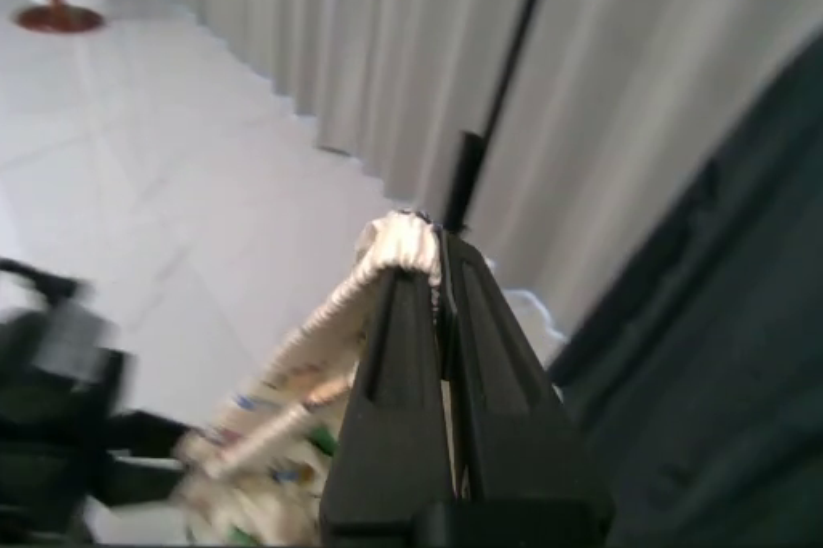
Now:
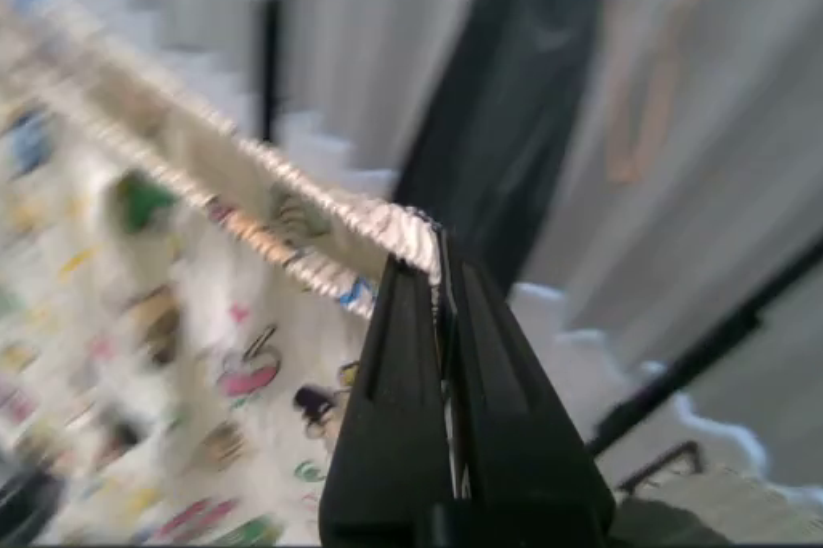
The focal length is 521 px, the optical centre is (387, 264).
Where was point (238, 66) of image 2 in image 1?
[389, 173]
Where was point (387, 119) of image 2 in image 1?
[542, 242]
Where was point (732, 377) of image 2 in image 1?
out of view
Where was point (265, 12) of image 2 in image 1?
[472, 147]
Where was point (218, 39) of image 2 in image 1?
[375, 146]
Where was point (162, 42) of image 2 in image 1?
[320, 144]
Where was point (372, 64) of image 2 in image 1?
[534, 186]
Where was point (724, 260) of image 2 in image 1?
out of view
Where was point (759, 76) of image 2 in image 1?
out of view
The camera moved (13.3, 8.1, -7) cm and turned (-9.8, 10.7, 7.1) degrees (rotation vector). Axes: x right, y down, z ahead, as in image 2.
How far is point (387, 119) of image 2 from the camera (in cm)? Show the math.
Same point in image 1: (542, 242)
Lens distortion: small
With the camera's turn undone = (542, 242) rotated by (9.8, -10.7, -7.1) degrees = (434, 141)
Parallax in x = 434 − 387 = 47 px
Pixels from centre = 434 − 387 = 47 px
Depth = (focal length × move right − pixels from centre × move ahead) ÷ parallax = (521 × 13.3 − 47 × (-7)) ÷ 47 = (6929.3 − (-329)) ÷ 47 = 7258.3 ÷ 47 = 154.4 cm
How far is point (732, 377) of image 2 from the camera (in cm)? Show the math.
Same point in image 1: out of view, so can't triangulate
Depth by eye ≈ 120.4 cm
